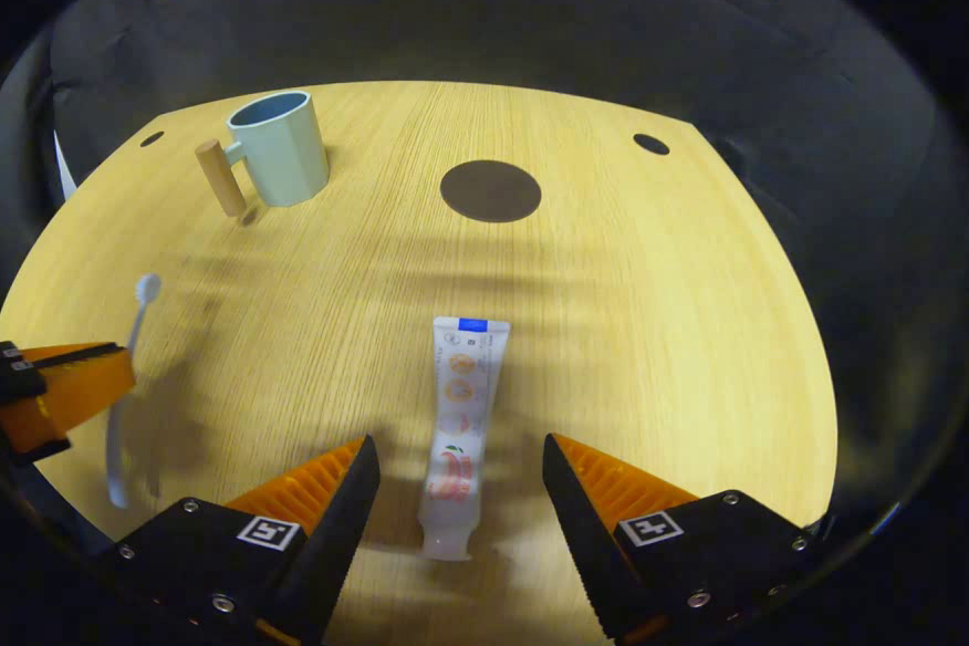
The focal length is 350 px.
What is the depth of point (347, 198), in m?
0.32
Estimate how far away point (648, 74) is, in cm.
40.4
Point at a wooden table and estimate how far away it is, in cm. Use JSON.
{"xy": [650, 323], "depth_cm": 24.1}
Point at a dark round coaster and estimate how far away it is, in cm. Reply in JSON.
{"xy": [490, 190], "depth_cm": 32.3}
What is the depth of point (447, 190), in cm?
32.0
